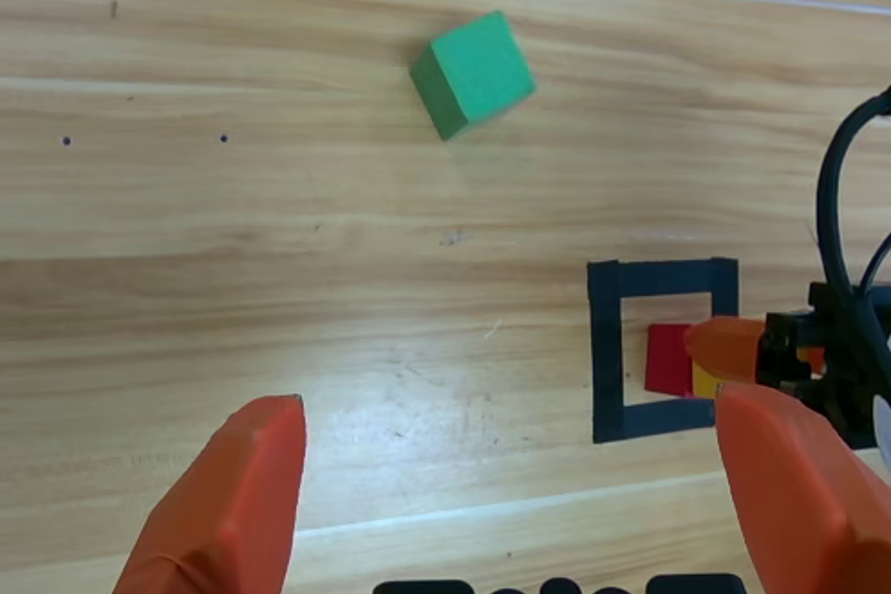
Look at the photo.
Q: For my lab report, what is the width of the green cube? Measure in cm. Roughly is fine.
A: 5 cm
